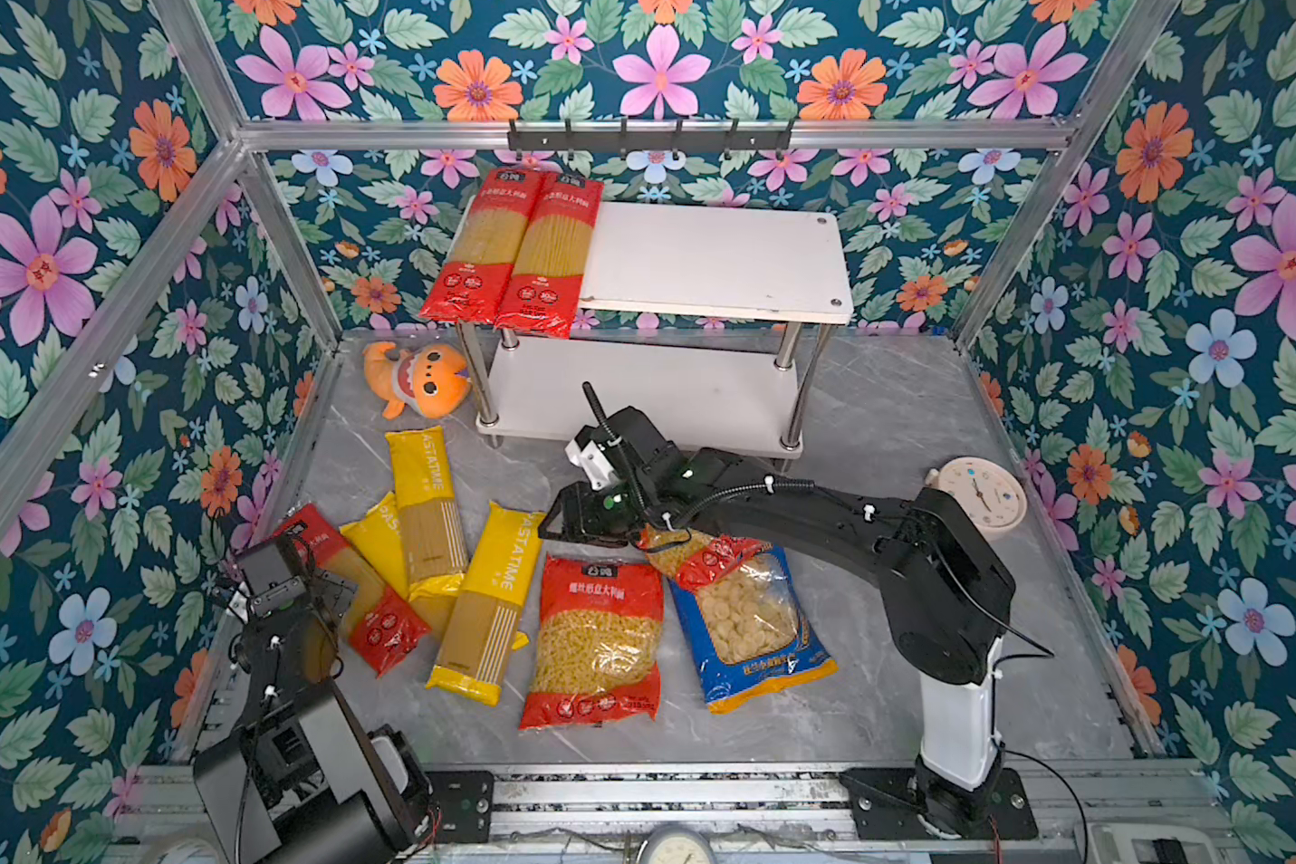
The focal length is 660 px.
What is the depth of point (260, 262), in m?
1.06
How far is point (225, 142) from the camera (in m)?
0.94
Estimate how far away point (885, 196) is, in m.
1.05
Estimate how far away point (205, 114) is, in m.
0.91
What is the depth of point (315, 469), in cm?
106.7
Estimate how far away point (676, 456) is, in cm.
71.8
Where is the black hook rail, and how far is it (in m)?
(567, 139), 0.939 m
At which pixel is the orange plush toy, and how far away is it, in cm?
(434, 379), 105.2 cm
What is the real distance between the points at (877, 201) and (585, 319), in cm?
53.6
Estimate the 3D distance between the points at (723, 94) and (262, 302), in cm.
77.9
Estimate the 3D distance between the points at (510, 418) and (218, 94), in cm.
59.7
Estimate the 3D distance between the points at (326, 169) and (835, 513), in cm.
88.9
